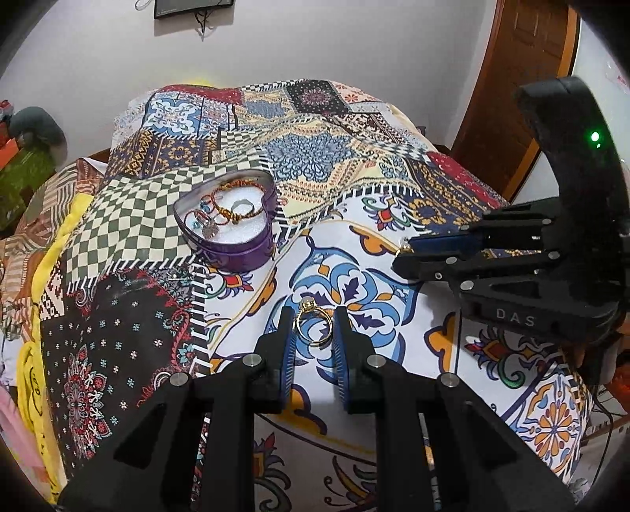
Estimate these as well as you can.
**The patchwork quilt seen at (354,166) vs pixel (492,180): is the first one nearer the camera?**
yes

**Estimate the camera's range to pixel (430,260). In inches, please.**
The camera is 5.5 inches from pixel (430,260).

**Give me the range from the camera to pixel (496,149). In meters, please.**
It's 1.329 meters away.

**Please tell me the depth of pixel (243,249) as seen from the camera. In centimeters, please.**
17.7 centimeters, roughly.

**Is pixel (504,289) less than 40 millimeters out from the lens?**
no

